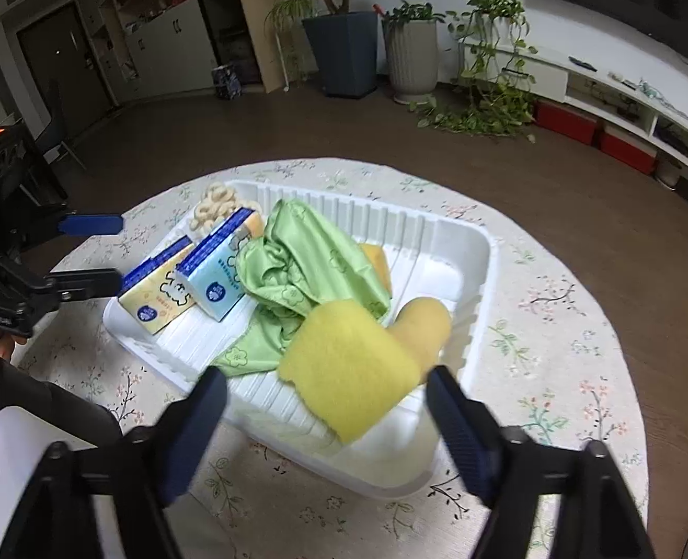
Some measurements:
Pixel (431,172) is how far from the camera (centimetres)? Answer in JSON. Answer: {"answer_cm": 112.0}
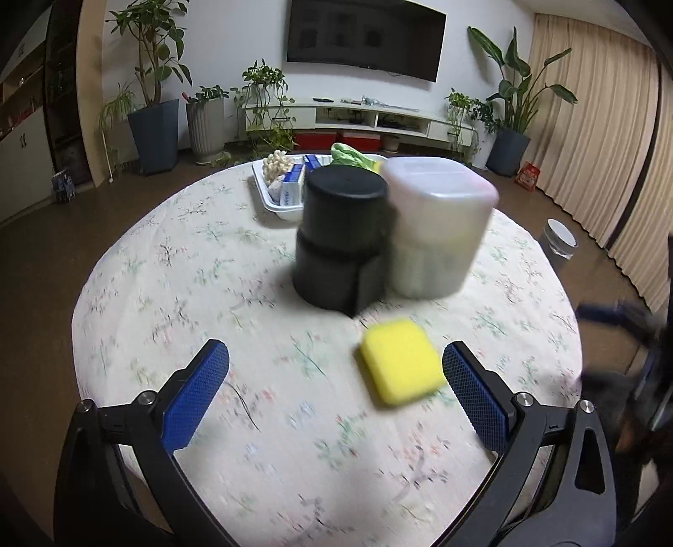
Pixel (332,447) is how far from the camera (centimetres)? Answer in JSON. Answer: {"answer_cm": 15.2}
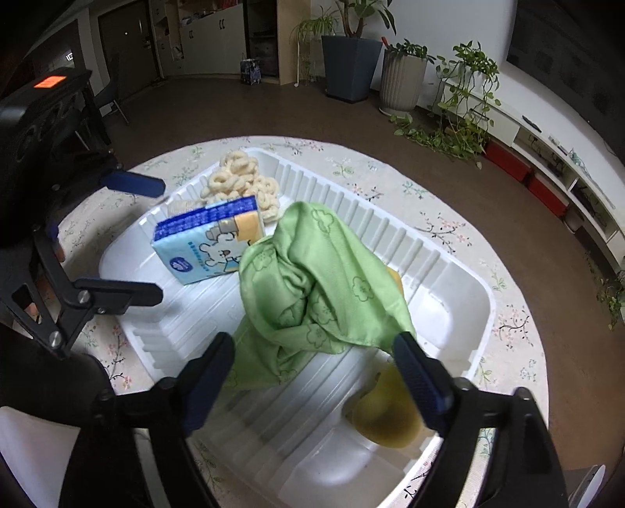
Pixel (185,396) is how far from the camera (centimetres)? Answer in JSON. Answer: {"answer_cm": 6.1}
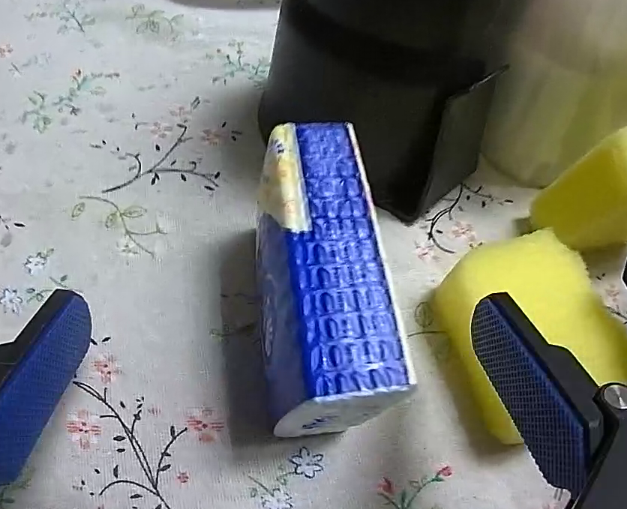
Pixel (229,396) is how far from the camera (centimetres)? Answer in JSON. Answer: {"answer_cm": 13.3}
